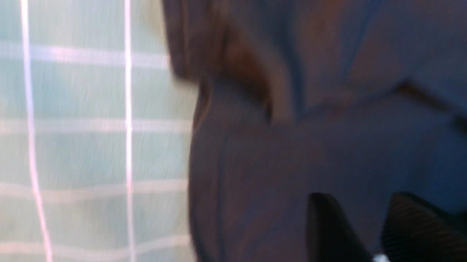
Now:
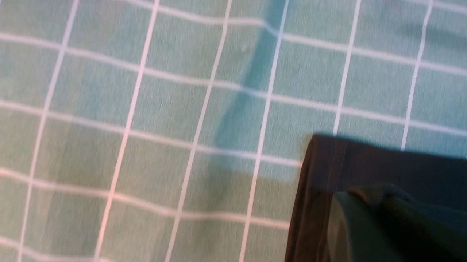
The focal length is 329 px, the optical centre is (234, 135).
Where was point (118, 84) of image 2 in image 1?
out of view
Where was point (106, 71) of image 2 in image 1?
out of view
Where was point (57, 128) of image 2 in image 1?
out of view
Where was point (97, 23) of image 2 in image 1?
out of view
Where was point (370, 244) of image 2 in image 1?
on the gripper
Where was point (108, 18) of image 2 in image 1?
out of view
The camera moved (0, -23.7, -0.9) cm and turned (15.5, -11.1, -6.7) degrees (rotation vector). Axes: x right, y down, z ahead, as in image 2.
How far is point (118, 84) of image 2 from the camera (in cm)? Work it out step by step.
In image 1: out of view, so can't triangulate
Depth by eye ≈ 20.0 cm
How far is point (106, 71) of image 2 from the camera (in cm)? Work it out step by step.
In image 1: out of view, so can't triangulate
Depth by eye ≈ 19.9 cm
